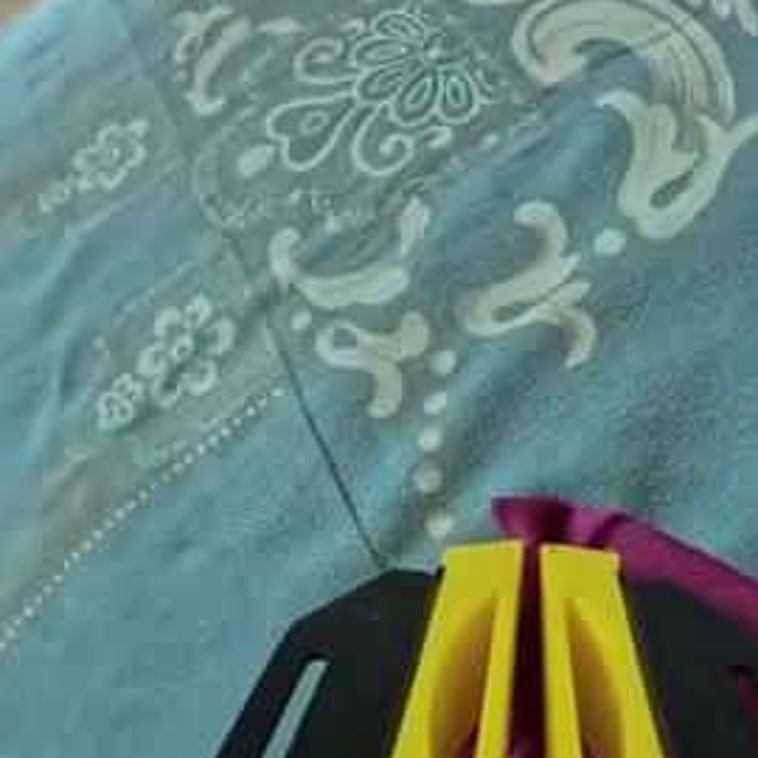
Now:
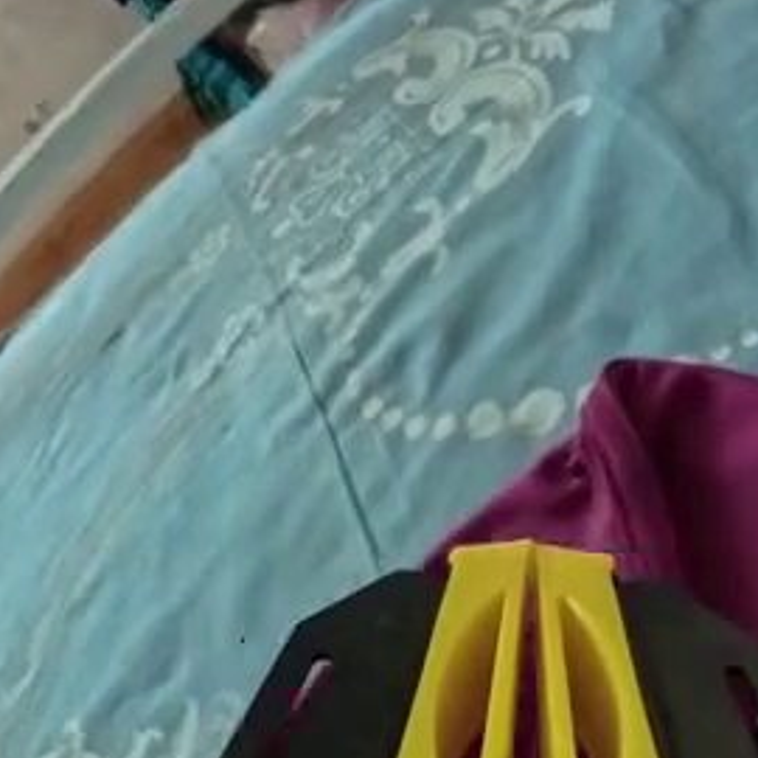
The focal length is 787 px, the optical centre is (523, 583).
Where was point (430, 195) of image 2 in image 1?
[541, 196]
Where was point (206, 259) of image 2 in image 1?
[105, 174]
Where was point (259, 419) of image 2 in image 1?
[257, 546]
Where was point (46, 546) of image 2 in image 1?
out of view
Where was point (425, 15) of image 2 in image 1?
out of view
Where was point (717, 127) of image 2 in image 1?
out of view
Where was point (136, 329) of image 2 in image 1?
out of view
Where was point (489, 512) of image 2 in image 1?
out of view
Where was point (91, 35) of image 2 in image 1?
out of view
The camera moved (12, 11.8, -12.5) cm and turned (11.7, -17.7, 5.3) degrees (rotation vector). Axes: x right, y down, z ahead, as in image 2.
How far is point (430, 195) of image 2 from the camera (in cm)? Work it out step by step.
Same point in image 1: (541, 196)
Lens distortion: too large to triangulate
Depth by eye ~ 37.2 cm
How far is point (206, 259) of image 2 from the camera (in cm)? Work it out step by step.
Same point in image 1: (105, 174)
Lens distortion: too large to triangulate
Depth by eye ~ 46.8 cm
